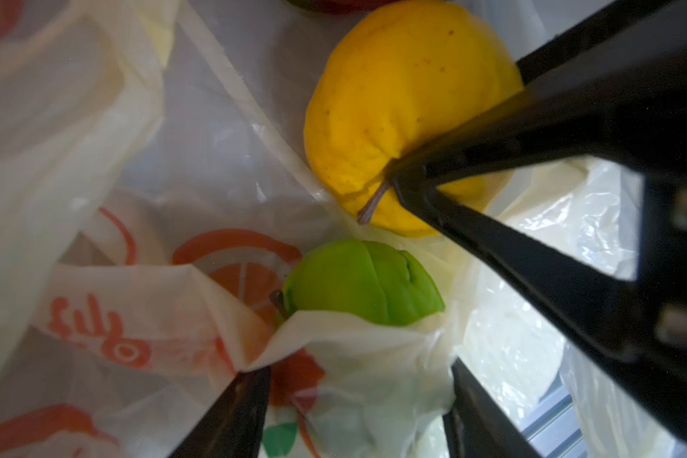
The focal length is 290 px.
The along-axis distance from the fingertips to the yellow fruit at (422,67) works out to 0.028 metres.
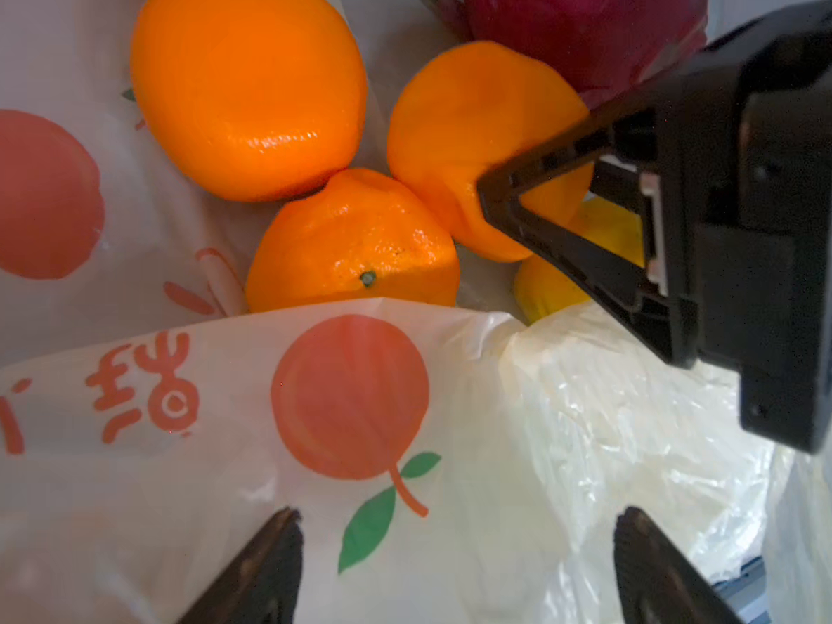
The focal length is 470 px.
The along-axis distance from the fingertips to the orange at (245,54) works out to 0.091 metres.
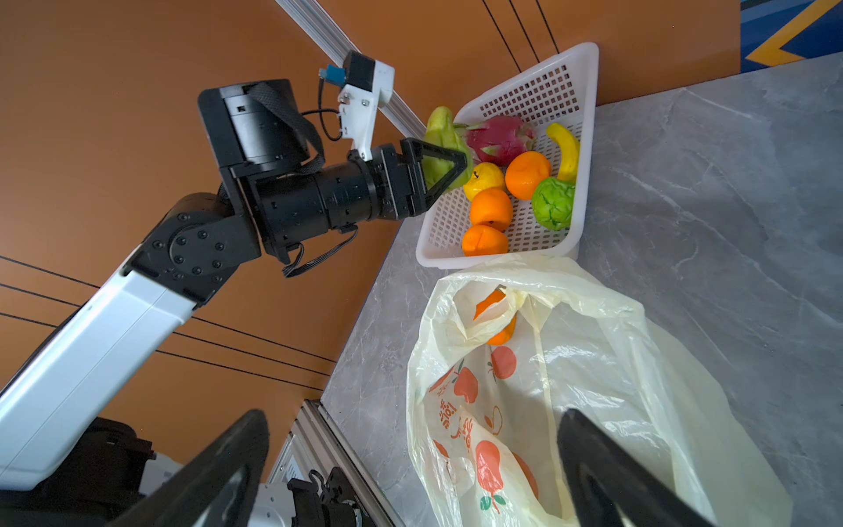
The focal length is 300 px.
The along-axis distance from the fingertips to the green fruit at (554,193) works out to 0.353 metres.
